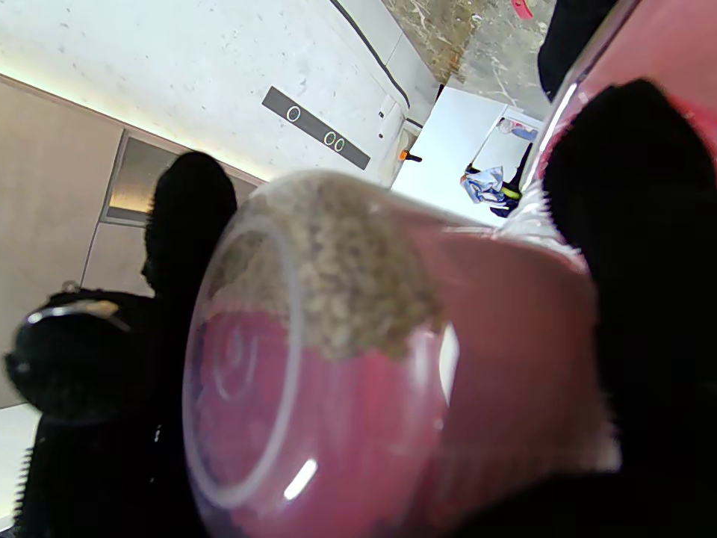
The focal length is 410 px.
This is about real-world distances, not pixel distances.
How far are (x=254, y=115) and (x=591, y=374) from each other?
91.2 cm

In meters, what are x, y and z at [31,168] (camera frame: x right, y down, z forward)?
(-0.502, -0.156, 0.561)

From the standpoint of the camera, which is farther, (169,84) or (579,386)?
(169,84)

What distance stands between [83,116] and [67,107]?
2.5 centimetres

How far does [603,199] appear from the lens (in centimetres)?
6.4

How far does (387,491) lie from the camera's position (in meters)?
0.059

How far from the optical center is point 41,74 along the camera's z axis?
530mm

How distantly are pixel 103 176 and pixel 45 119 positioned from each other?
12.9 centimetres

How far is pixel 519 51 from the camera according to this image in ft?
2.696

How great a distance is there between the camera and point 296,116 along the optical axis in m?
0.970

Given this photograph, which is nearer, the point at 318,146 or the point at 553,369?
the point at 553,369

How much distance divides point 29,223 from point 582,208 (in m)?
0.779

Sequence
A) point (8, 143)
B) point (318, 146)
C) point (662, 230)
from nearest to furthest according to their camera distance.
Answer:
1. point (662, 230)
2. point (8, 143)
3. point (318, 146)

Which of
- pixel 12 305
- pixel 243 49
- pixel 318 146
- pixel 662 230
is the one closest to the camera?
pixel 662 230

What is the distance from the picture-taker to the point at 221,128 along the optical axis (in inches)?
32.06

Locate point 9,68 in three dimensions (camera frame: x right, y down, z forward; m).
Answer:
(-0.482, -0.279, 0.496)

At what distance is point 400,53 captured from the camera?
1132 millimetres

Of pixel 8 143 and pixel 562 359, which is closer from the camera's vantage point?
pixel 562 359

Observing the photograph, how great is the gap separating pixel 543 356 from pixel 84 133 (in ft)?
2.460

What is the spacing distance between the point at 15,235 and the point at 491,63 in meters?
0.998

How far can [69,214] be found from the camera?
63.9 cm

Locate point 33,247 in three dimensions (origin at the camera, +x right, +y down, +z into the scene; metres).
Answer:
(-0.548, -0.036, 0.615)

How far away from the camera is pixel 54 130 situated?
56.3 cm
